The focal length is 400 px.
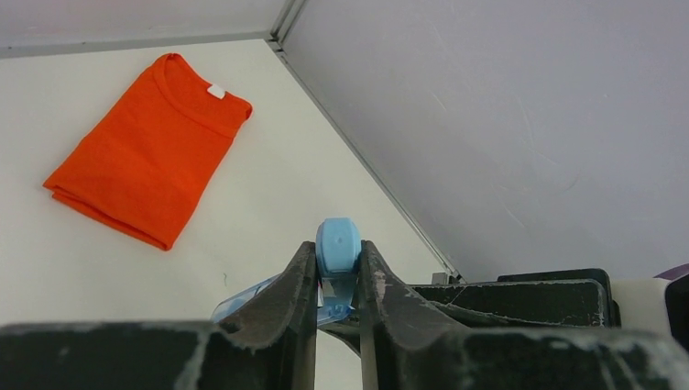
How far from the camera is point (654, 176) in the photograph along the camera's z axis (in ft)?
1.869

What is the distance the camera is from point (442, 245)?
82.4 centimetres

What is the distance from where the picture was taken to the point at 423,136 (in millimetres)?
770

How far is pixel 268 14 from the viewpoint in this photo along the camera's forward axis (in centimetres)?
81.8

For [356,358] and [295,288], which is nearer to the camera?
[295,288]

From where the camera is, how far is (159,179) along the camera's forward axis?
50.9cm

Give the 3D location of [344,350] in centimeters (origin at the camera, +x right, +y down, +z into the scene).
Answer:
(-0.1, 21.3, 54.2)

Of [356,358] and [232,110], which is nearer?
[356,358]

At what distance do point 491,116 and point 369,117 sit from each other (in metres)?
0.251

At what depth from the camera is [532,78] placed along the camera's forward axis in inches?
24.48

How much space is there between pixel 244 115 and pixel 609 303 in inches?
22.60

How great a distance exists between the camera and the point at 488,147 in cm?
70.2

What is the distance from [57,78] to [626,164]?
31.99 inches

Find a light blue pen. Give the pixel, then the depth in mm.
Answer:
[338,242], 124 mm

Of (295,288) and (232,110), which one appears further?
(232,110)

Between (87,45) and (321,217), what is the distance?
1.419ft

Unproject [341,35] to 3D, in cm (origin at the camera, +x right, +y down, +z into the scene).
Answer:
(-0.7, -32.2, 80.2)

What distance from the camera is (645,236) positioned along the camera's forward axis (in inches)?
23.72
